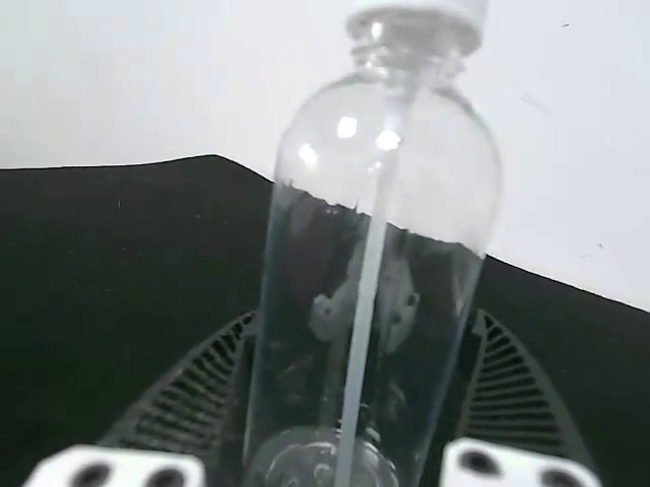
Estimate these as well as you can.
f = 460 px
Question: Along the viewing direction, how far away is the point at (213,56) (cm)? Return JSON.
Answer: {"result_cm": 47.9}

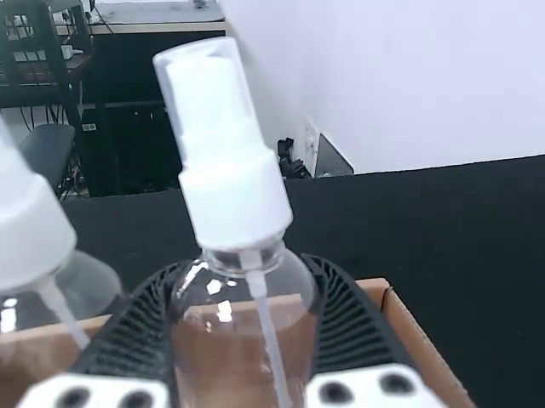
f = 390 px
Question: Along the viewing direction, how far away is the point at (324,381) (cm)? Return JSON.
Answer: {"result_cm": 7.7}

